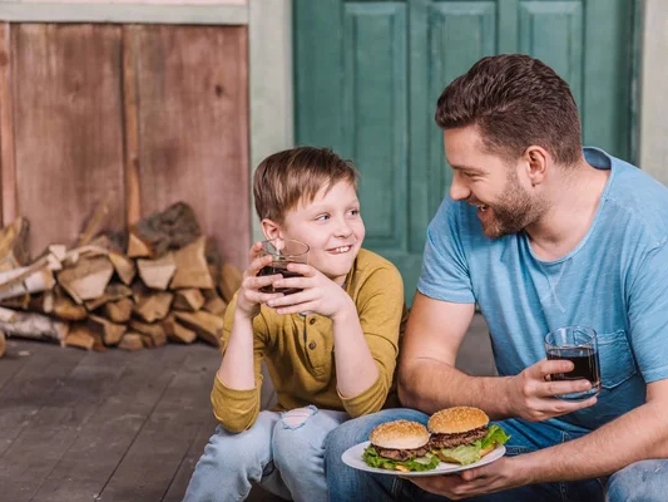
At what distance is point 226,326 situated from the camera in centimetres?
308

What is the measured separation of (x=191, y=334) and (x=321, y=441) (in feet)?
8.13

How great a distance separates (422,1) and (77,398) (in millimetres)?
2516

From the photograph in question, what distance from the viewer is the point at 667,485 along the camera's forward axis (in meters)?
2.47

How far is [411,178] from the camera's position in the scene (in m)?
5.76

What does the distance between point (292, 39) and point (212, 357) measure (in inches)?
64.2

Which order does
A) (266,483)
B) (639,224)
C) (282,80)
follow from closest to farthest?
(639,224) < (266,483) < (282,80)

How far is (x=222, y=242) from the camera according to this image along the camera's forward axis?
5.68m

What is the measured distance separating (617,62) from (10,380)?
3.19 meters

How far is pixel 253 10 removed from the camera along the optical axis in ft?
17.8

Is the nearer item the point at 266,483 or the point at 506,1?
the point at 266,483

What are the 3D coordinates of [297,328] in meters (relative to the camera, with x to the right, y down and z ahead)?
(-0.10, 0.21, 3.10)

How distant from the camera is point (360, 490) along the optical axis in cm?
284

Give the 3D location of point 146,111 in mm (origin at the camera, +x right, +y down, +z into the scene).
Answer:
(-912, -678, 5564)

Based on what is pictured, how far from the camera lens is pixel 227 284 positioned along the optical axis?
553 centimetres

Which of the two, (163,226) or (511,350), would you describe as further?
(163,226)

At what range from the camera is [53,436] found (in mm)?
4135

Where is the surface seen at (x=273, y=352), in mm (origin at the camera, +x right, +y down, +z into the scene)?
(-167, 280, 3173)

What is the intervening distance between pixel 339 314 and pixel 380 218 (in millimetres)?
3030

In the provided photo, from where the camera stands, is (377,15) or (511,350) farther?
(377,15)

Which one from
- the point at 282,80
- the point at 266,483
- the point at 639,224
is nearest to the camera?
the point at 639,224

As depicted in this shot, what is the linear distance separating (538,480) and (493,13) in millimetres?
3388

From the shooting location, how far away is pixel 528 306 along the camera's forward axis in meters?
2.87
